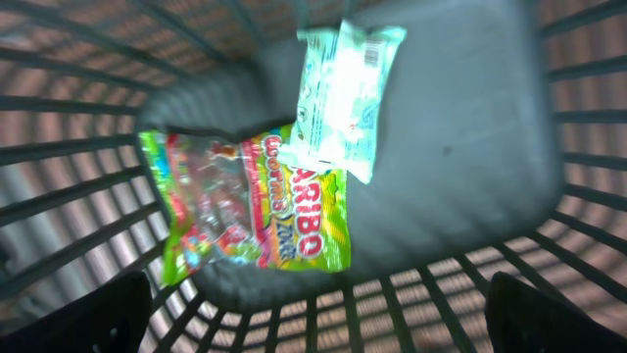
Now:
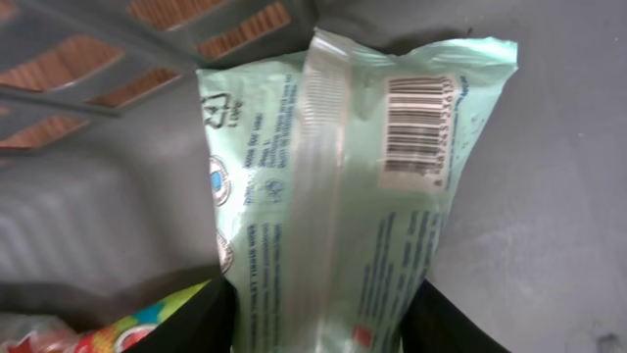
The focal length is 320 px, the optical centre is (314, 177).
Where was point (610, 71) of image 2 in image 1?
[449, 46]
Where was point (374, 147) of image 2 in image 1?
[369, 60]
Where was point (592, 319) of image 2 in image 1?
[442, 141]
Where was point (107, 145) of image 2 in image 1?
[249, 62]
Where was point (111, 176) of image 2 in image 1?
[248, 76]
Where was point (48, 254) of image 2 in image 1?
[210, 114]
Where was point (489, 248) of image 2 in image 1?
[406, 113]
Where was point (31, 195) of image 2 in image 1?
[205, 84]
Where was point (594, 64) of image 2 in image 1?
[444, 43]
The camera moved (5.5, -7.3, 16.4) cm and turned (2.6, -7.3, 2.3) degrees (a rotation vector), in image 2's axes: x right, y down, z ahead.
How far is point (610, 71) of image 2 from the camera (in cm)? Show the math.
Same point in image 1: (449, 46)
Lens distortion: small
Corrected for the turn = (449, 46) rotated by (-2.6, 7.3, -2.3) degrees = (491, 49)
Disparity in x = 491 - 610 = -119 px
Pixels from centre = 491 - 314 = 177 px
Depth = (focal length · move right - pixels from centre · move ahead) / disparity = (320 · 5.5 - 177 · 16.4) / (-119) = (1760 - 2902.8) / (-119) = -1142.8 / (-119) = 9.6 cm
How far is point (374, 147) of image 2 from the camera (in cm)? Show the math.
Same point in image 1: (369, 60)
Lens distortion: small
Corrected for the turn = (369, 60) rotated by (-2.6, 7.3, -2.3) degrees = (406, 70)
Disparity in y = 70 - 147 = -77 px
Pixels from centre = 70 - 177 = -107 px
Depth = (focal length · move down - pixels from centre · move ahead) / disparity = (320 · (-7.3) - (-107) · 16.4) / (-77) = (-2336 - (-1754.8)) / (-77) = -581.2 / (-77) = 7.5 cm
